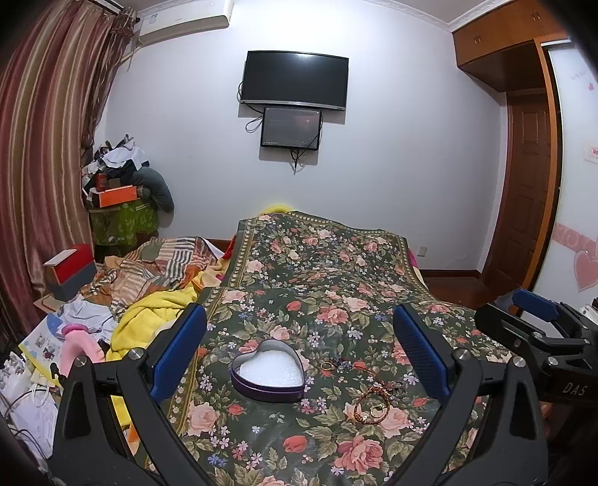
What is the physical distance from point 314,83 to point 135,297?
1.595m

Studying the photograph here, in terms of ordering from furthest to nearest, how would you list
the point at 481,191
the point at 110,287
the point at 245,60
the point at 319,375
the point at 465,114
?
the point at 481,191 → the point at 465,114 → the point at 245,60 → the point at 110,287 → the point at 319,375

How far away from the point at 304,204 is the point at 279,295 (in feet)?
4.171

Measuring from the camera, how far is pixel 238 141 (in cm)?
149.9

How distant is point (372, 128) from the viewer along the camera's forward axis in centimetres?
149.4

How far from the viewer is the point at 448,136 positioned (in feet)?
4.940

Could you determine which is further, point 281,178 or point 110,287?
point 281,178

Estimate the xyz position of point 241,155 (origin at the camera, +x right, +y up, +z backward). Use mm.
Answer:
(-419, 615, -1534)

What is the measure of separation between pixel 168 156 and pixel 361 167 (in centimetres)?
148.3

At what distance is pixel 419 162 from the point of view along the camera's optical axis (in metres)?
1.584

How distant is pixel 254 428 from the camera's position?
0.667 ft

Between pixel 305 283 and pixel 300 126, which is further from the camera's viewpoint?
pixel 300 126

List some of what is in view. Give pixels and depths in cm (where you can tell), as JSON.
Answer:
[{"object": "purple heart-shaped tin", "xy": [267, 376], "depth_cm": 26.8}, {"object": "dark floral bedspread", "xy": [321, 284]}]

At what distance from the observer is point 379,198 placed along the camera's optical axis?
5.508 feet

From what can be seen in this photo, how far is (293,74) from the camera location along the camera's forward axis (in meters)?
1.286

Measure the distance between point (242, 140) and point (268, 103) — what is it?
0.321 metres

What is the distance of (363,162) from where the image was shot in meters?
1.581

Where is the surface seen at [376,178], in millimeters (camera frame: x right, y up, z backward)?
(577, 475, -1625)
